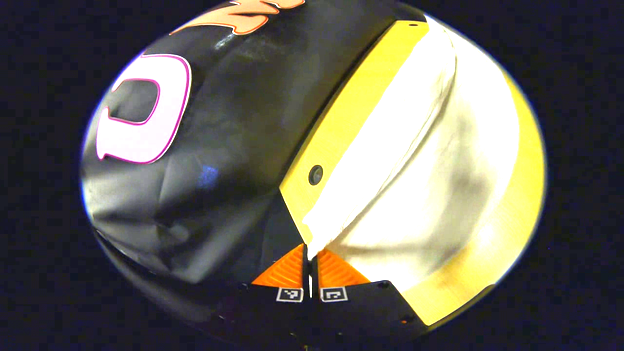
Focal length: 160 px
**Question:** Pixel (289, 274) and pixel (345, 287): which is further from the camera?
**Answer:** It would be pixel (289, 274).

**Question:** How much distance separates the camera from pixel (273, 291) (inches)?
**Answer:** It's roughly 2.3 inches from the lens.

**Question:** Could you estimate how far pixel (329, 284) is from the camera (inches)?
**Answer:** The camera is 2.9 inches from pixel (329, 284).

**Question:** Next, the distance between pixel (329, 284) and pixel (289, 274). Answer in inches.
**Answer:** 1.1 inches

